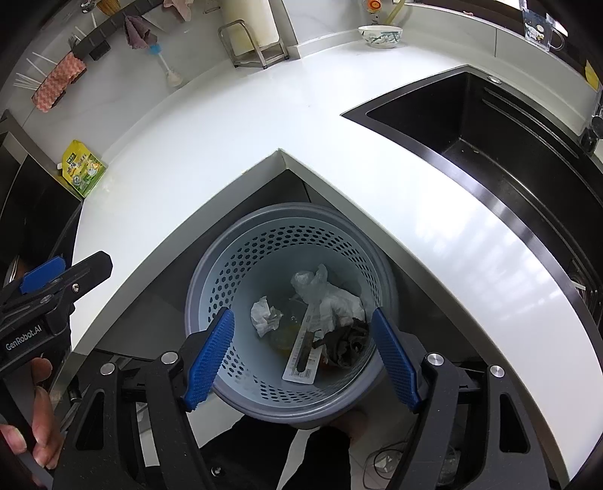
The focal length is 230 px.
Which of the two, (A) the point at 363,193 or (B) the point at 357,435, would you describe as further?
(B) the point at 357,435

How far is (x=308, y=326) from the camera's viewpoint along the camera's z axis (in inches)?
16.27

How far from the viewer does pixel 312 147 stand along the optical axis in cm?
24.2

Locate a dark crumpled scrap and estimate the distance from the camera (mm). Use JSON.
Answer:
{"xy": [347, 341], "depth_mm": 368}

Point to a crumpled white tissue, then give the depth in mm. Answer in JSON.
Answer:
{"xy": [266, 315], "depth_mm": 389}

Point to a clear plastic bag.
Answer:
[324,290]

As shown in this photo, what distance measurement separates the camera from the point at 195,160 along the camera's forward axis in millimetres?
303

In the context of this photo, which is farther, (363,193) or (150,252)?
(150,252)

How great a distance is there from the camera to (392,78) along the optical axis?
11.35 inches

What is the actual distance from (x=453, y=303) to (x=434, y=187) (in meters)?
0.107

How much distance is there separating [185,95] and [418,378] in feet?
2.726

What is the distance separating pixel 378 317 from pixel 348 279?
11.05 inches

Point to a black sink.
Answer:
(490,124)

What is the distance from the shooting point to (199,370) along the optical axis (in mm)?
73

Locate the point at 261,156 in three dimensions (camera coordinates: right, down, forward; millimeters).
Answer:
(-50, -121, 259)

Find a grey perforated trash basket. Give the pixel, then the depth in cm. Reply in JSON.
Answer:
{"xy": [290, 219], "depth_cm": 30.7}

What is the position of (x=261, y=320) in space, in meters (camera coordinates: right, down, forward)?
(-0.070, 0.109, 0.385)

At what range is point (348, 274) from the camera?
1.219ft

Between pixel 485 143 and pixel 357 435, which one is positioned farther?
pixel 357 435

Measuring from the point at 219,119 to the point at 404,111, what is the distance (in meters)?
0.319

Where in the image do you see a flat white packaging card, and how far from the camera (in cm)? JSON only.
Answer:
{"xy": [303, 352], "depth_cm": 36.4}

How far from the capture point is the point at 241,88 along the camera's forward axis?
40.7 centimetres

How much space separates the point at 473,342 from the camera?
0.466ft
